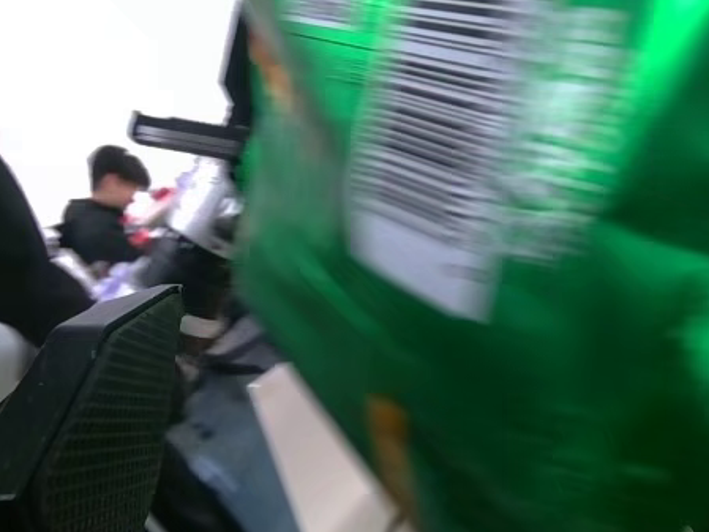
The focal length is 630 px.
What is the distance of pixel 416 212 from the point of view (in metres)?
0.070

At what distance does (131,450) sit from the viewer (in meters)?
0.077

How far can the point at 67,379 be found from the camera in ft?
0.219

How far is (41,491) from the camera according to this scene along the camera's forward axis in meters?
0.057

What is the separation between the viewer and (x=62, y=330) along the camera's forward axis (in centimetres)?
7.7

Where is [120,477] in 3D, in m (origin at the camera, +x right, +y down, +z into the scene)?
(-0.028, 0.025, 0.073)

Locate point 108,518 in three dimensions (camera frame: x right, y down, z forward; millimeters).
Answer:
(-28, 29, 69)

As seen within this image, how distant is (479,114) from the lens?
0.211 feet

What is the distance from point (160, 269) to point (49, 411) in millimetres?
361

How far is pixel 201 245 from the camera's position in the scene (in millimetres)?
385

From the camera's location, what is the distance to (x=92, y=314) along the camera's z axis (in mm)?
84

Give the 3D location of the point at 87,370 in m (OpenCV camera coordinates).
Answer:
(-0.030, 0.012, 0.068)

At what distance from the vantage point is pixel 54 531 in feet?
0.191
